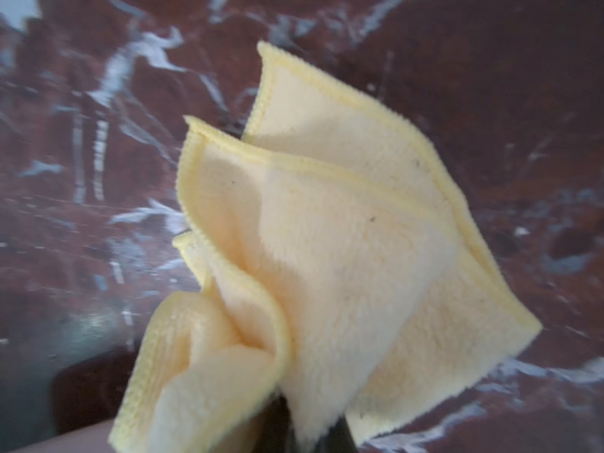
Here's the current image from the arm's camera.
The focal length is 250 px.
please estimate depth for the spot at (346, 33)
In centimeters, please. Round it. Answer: 9 centimeters or so.
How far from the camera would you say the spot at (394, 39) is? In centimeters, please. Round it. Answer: Estimated at 9 centimeters.
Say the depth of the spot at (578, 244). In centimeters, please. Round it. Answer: Close to 11 centimeters.
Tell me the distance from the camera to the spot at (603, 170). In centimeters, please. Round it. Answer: 10 centimeters, roughly.
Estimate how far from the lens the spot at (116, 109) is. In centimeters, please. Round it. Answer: Somewhere near 10 centimeters.
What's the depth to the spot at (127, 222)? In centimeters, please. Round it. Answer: 12 centimeters.
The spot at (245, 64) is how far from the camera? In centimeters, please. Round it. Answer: 9 centimeters, roughly.
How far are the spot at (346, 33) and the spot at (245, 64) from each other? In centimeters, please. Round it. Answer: 4 centimeters or so.
